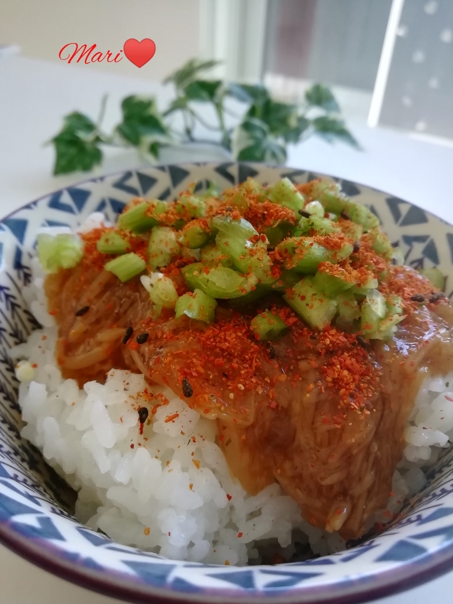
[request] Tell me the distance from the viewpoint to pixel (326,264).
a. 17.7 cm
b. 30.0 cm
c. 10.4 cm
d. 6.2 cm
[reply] a. 17.7 cm
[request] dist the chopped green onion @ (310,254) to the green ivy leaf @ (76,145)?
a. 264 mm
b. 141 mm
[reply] b. 141 mm
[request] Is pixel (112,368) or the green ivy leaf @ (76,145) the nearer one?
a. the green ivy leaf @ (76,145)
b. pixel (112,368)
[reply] b. pixel (112,368)
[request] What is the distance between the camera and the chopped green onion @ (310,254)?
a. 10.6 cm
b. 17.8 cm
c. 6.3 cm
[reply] b. 17.8 cm
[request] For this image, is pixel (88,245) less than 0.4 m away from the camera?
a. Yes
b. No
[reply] a. Yes
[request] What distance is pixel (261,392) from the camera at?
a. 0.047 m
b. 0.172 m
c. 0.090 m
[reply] b. 0.172 m
